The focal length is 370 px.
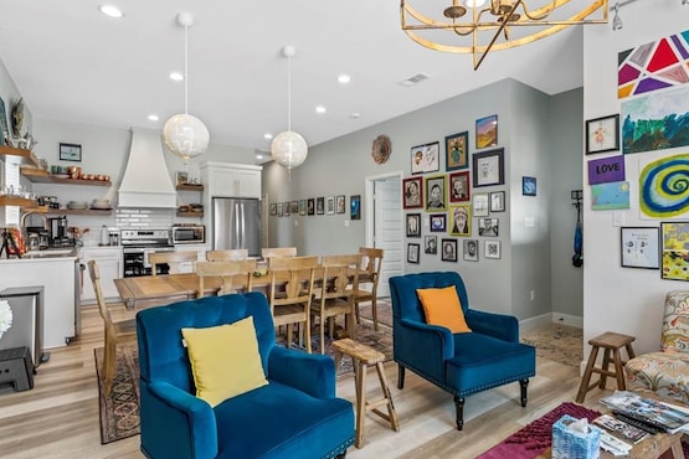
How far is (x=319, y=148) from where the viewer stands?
7611mm

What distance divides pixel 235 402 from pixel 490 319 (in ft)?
6.53

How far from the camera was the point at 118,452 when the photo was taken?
2.16 metres

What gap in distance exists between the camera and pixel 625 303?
293 centimetres

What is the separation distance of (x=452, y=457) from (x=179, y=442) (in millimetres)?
1451

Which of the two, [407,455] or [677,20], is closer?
[407,455]

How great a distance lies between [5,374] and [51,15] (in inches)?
111

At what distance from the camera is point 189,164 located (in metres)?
7.10

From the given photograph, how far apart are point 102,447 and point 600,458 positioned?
8.31ft

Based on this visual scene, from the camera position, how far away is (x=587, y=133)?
3.14 metres

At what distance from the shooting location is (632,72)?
9.41 feet

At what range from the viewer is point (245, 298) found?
2.17m

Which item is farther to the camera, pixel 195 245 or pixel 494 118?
pixel 195 245

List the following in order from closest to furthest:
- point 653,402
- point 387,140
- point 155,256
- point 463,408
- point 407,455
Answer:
point 653,402, point 407,455, point 463,408, point 155,256, point 387,140

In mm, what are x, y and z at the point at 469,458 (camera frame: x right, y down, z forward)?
(693, 1262, 2056)

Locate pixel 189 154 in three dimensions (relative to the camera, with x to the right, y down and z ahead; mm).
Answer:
(-1434, -697, 3497)

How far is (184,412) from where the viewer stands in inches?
56.0

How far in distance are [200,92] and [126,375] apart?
11.0 ft

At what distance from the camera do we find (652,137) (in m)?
2.76

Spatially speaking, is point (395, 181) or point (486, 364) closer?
point (486, 364)

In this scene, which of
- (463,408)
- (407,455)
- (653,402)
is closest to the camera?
(653,402)

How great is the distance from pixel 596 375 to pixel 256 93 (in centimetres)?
476

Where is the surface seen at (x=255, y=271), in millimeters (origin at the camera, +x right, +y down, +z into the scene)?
(-742, 345, 3145)
